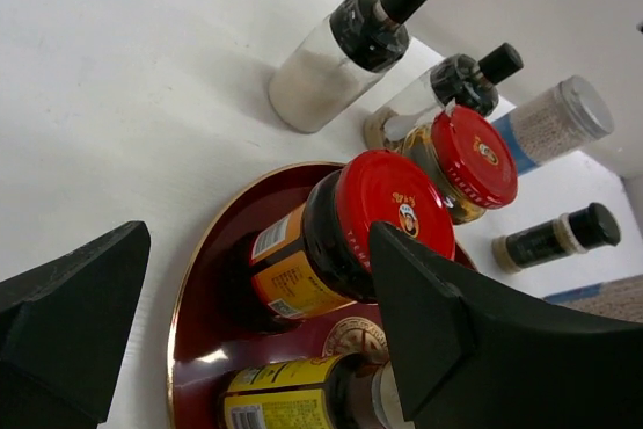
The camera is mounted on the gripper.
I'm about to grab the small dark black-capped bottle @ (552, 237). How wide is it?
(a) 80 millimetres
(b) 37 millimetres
(b) 37 millimetres
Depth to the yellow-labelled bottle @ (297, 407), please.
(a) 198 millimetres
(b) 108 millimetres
(a) 198 millimetres
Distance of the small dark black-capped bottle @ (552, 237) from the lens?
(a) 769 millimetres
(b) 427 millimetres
(b) 427 millimetres
